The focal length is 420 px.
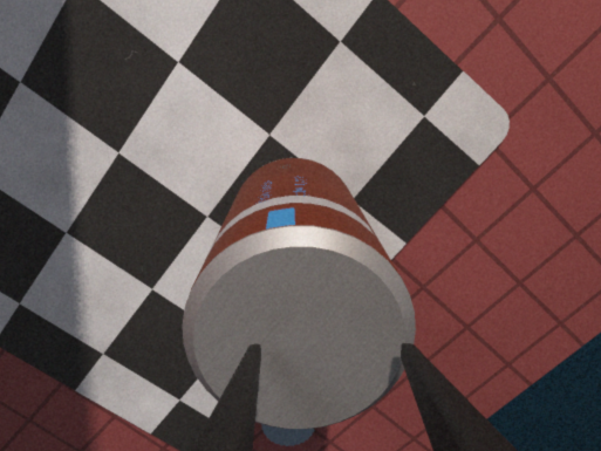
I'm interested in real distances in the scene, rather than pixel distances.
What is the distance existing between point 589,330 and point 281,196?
23.3 cm

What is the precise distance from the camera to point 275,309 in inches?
4.35

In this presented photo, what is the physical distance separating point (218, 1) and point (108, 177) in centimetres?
10.5

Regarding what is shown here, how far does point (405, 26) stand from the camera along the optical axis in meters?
0.20

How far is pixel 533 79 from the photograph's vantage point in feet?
0.70

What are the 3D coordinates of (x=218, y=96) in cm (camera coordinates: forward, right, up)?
(20.9, -4.2, 6.5)

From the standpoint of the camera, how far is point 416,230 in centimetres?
23.4

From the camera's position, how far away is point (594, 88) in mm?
216

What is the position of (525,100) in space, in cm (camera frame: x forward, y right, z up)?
(21.7, 11.5, 6.4)

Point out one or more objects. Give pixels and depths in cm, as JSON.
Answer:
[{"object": "can", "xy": [299, 300], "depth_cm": 11.0}]

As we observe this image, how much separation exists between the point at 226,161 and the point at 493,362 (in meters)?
0.21

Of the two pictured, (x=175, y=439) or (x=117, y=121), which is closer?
(x=117, y=121)

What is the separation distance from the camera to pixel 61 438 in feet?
0.91

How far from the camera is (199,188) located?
0.733 feet

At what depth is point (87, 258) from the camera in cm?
23.4

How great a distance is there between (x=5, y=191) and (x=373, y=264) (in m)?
0.21
